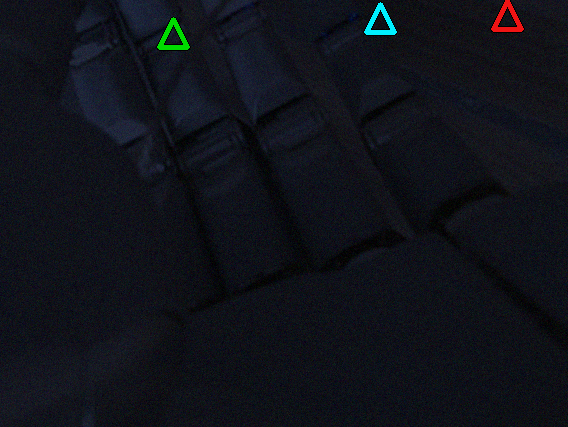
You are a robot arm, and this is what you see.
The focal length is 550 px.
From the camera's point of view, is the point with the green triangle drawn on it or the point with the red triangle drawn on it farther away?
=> The point with the red triangle drawn on it.
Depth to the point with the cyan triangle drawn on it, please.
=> About 0.305 m.
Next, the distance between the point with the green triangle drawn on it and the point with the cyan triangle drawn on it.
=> About 0.200 m.
